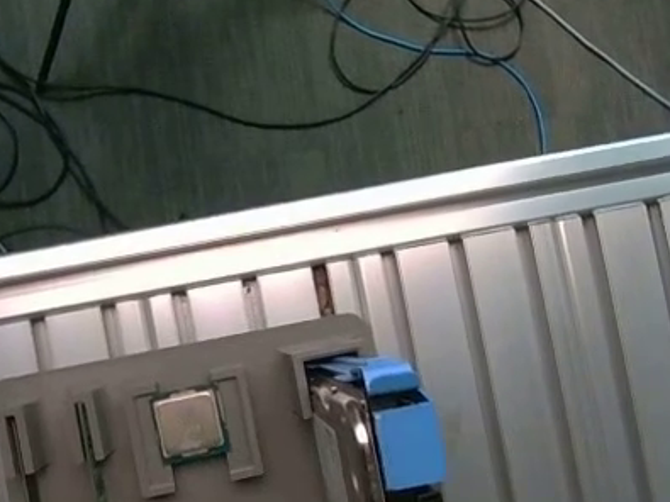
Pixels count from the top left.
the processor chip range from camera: 35.2 cm
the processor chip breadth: 3.2 cm
